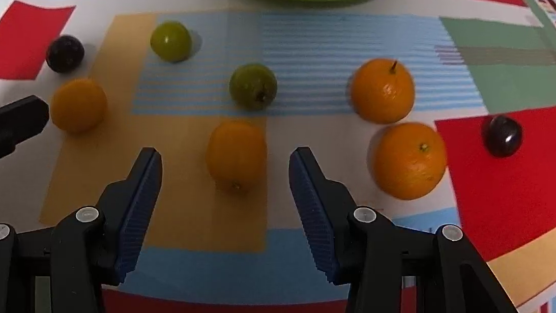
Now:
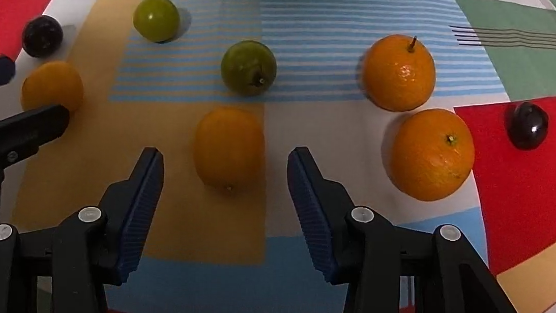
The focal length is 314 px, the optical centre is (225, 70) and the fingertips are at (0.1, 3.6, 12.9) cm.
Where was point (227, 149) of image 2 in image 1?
[235, 155]
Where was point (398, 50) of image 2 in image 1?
[381, 71]
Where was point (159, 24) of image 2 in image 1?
[174, 46]
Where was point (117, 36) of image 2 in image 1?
[134, 56]
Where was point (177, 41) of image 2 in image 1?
[189, 62]
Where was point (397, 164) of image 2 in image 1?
[380, 168]
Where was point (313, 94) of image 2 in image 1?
[308, 109]
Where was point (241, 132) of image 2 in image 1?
[246, 141]
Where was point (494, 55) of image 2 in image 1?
[476, 73]
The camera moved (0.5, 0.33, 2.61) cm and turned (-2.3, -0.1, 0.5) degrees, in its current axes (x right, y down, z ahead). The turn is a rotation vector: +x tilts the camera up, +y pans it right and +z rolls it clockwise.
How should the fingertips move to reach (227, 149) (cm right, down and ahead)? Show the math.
In image 1: (235, 155)
Lens distortion: small
With the camera's turn undone = (235, 155) rotated by (2.3, 0.1, -0.5) degrees = (236, 142)
Parallax in x = 236 - 227 = 9 px, too small to triangulate
Estimated depth ≈ 11.7 cm
Right of the camera = (x - centre x) · depth / focal length = (227 - 225) · 11.7 / 314 = 0.1 cm
Down from the camera = (y - centre y) · depth / focal length = (149 - 70) · 11.7 / 314 = 2.9 cm
From the fingertips = (right, down, depth) - fingertips = (0.1, 2.9, 11.7) - (0.1, 3.6, 12.9) = (0.0, -0.7, -1.2) cm
Would the fingertips close on that exact spot? yes
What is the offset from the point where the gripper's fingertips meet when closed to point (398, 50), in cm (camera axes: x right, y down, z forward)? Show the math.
In image 1: (381, 71)
Lens distortion: too large to triangulate
Estimated depth ≈ 13.3 cm
Right of the camera ≈ 8.2 cm
Down from the camera ≈ -1.0 cm
From the fingertips = (right, down, depth) - fingertips = (8.2, -1.0, 13.3) - (0.1, 3.6, 12.9) = (8.1, -4.6, 0.4) cm
Would the fingertips close on that exact spot? no
